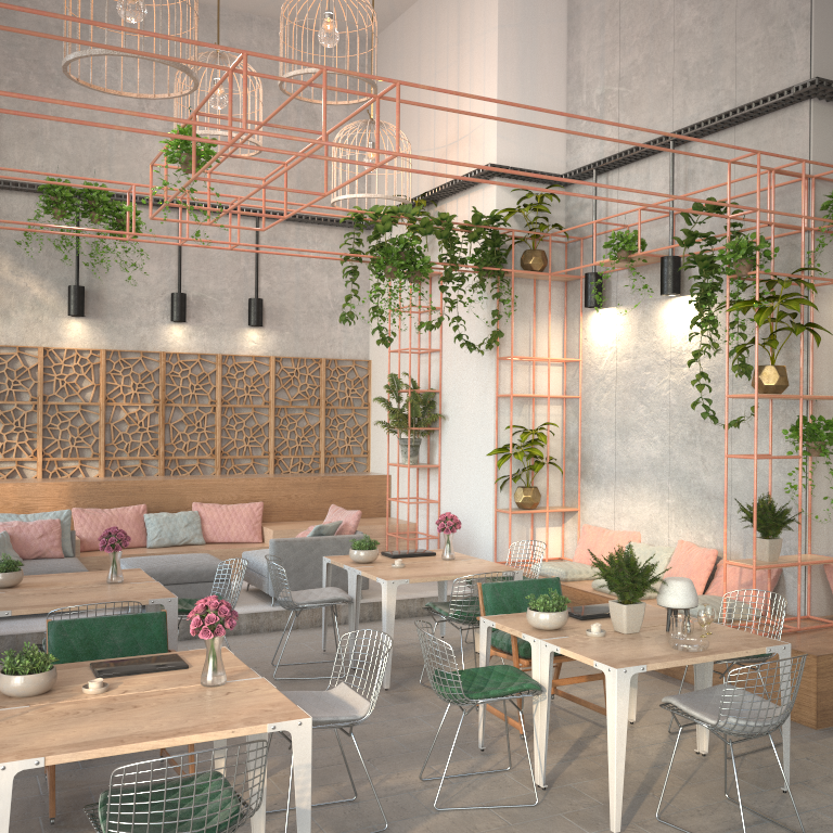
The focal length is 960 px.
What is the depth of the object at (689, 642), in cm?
519.6
